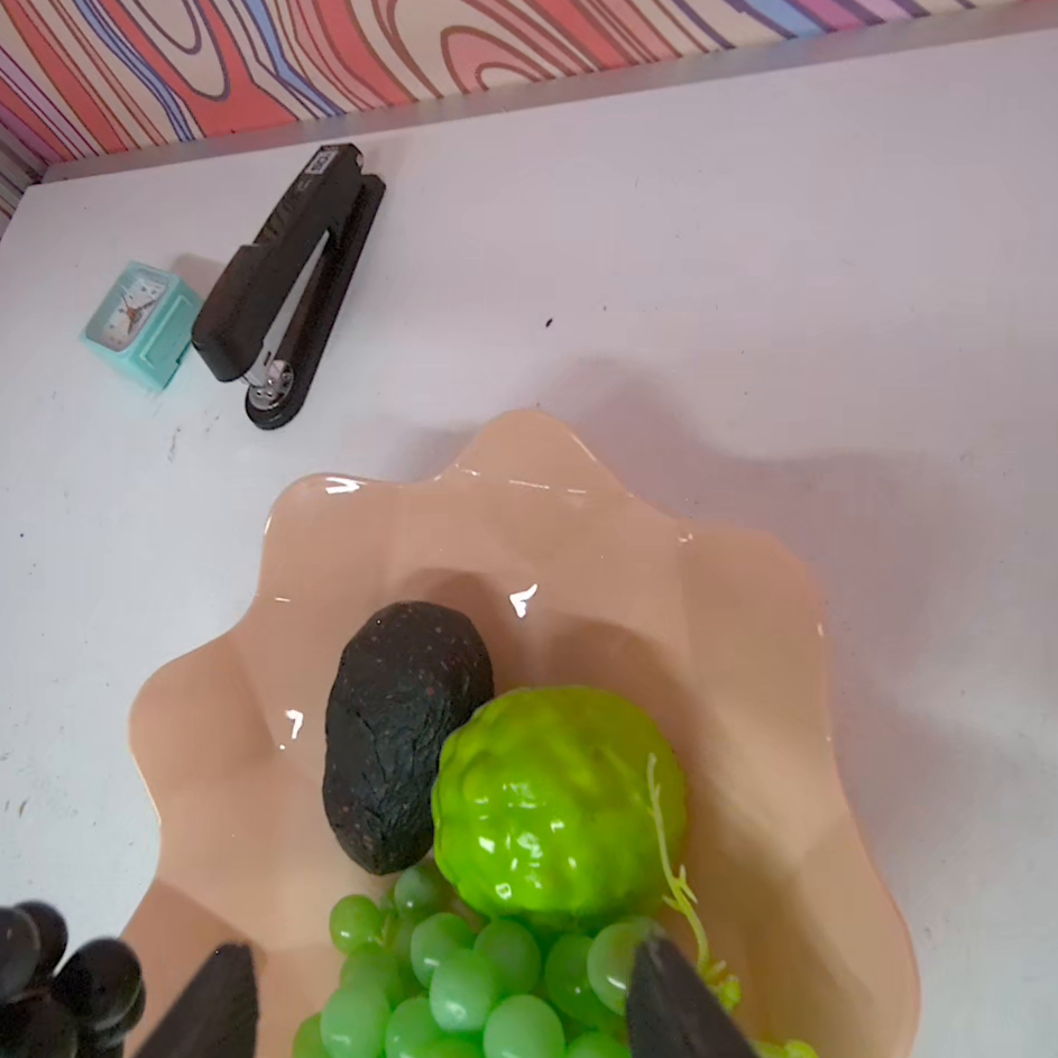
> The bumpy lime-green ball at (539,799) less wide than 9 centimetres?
yes
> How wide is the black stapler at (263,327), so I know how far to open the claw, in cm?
6.3 centimetres
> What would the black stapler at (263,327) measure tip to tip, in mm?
137 millimetres
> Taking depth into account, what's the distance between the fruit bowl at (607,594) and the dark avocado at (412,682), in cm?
7.3 centimetres
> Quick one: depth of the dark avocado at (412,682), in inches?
9.6 inches
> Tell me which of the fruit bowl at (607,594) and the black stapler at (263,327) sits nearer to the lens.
the fruit bowl
